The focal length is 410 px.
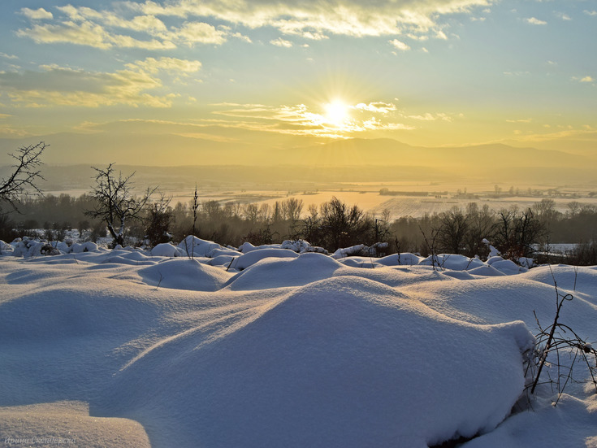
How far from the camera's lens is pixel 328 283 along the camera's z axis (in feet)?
10.6

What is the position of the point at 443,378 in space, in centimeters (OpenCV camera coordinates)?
(83, 89, 231)

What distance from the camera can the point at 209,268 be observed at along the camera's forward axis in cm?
633

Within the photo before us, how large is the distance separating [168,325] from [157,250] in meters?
5.55

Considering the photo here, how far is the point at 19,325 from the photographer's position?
3.82 m

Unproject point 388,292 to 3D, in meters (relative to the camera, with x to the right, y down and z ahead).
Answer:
(0.73, 0.55, 3.28)

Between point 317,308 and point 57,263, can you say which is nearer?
point 317,308

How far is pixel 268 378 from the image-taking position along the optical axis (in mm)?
2413

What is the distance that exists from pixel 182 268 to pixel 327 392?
4.07 m

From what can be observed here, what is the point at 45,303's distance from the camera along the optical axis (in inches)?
161

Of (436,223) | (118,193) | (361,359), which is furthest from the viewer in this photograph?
(436,223)

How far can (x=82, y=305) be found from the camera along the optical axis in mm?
4066

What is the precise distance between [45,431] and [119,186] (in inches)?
687

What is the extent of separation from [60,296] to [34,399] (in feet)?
5.13

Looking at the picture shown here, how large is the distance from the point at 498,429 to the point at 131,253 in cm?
723

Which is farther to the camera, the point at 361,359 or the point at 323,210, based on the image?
the point at 323,210

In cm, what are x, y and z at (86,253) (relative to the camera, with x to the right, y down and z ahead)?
(-420, 58, 860)

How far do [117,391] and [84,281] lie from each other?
2.35 metres

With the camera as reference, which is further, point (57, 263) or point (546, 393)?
point (57, 263)

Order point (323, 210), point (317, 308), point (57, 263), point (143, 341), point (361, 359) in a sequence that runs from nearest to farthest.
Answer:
point (361, 359) < point (317, 308) < point (143, 341) < point (57, 263) < point (323, 210)

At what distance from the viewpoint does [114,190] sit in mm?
17896

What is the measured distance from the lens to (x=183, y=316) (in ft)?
13.2

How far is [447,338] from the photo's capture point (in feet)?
8.46
